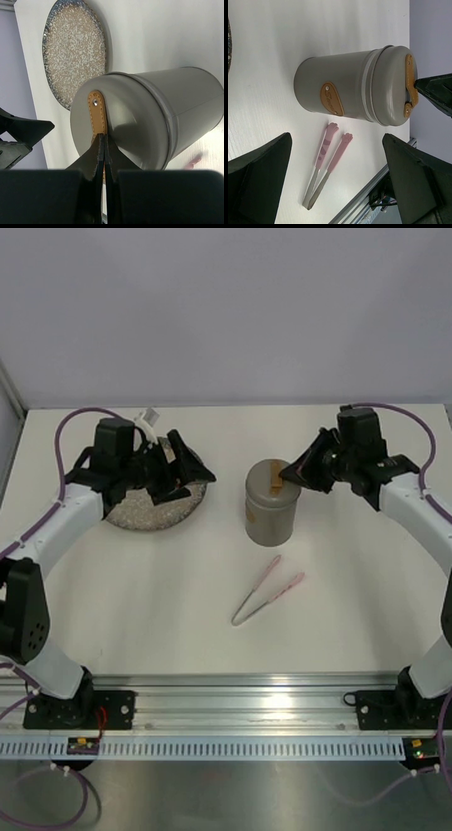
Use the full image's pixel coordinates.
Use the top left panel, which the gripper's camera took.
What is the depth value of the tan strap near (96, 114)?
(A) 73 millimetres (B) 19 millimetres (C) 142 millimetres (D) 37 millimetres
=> C
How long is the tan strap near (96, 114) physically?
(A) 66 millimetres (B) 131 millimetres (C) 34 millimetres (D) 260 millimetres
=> C
